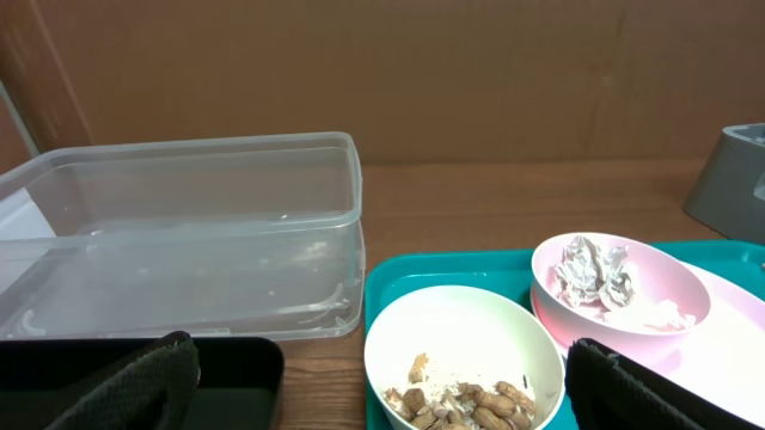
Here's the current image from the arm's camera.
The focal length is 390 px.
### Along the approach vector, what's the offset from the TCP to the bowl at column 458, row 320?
15.3 cm

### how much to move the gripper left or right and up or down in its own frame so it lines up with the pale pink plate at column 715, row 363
23.9 cm to the right, then 14.5 cm down

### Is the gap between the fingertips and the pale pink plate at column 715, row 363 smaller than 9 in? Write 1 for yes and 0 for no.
0

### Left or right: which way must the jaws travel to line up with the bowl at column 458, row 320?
right

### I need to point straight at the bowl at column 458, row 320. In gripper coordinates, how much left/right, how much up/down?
5.5 cm to the right, then 12.3 cm down

